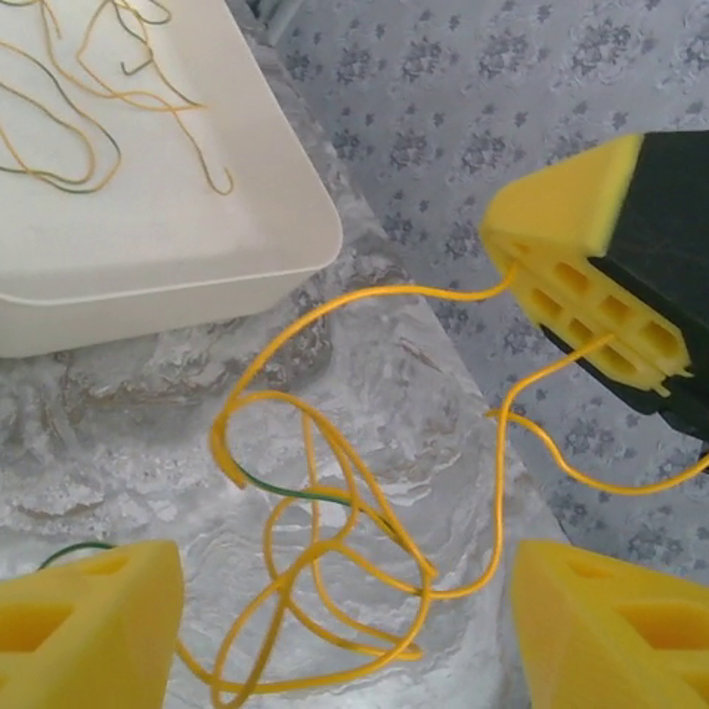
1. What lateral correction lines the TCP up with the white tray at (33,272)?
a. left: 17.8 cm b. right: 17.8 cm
a. left: 17.8 cm
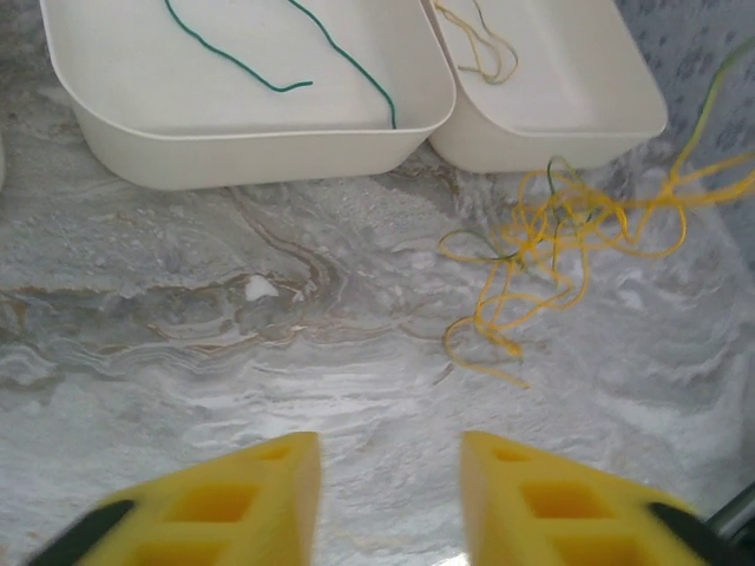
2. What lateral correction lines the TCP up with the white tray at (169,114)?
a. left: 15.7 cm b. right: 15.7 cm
a. left: 15.7 cm
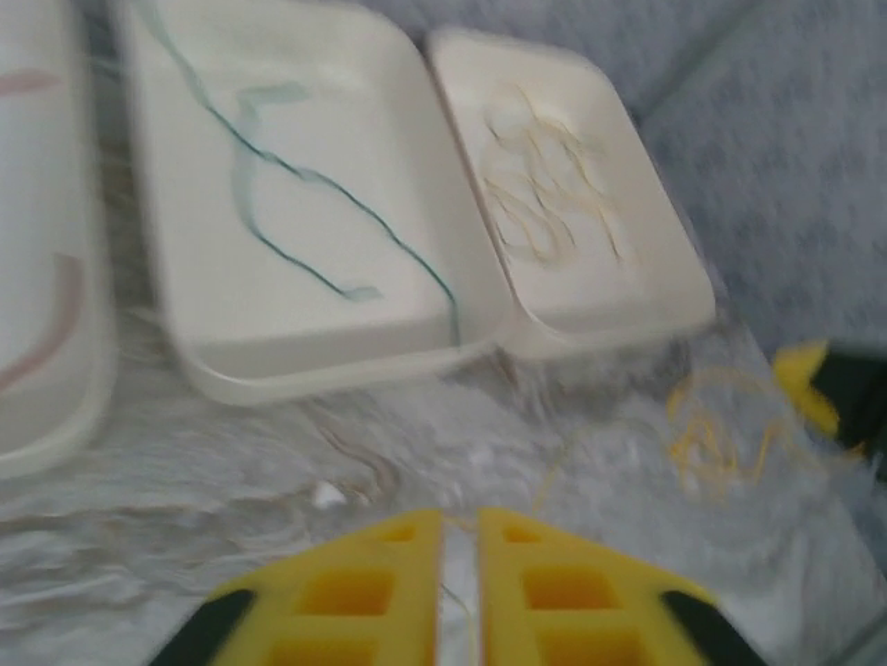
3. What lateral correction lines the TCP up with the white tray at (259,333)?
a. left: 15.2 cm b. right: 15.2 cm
a. left: 15.2 cm
